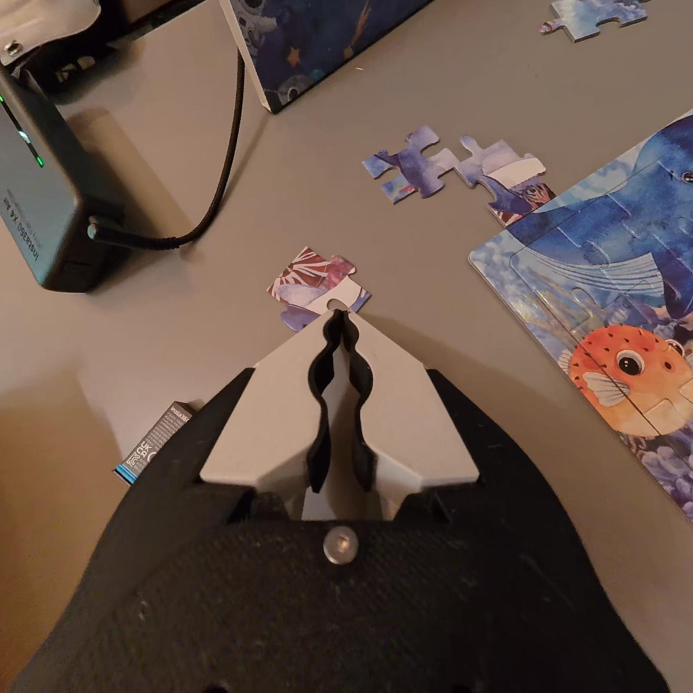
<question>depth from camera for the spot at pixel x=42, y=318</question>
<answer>Roughly 16.6 centimetres.</answer>
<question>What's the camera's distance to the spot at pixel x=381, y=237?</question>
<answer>Around 16.3 centimetres.</answer>
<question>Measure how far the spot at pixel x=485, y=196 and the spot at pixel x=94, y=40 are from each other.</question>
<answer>I get 28.9 centimetres.</answer>
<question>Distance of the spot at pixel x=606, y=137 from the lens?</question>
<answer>Somewhere near 16.5 centimetres.</answer>
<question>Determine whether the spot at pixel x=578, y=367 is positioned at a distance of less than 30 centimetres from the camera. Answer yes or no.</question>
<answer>yes</answer>
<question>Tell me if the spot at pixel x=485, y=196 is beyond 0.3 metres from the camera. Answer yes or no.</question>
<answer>no</answer>
